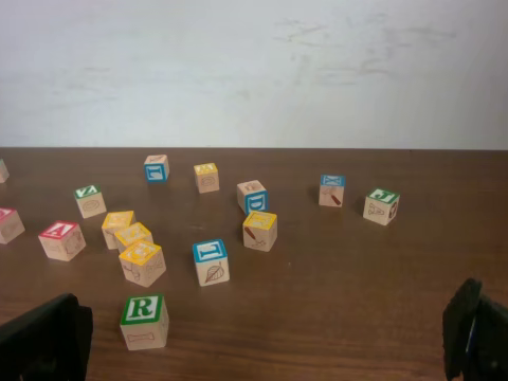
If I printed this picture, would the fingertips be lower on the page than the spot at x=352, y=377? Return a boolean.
false
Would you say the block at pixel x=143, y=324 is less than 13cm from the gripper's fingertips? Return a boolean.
false
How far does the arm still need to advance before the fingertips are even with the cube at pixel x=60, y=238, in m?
0.238m
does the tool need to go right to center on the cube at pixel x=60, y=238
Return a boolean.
false
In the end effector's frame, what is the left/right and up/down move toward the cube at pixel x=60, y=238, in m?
0.205m to the left, 0.129m down
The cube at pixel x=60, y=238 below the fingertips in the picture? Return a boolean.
false
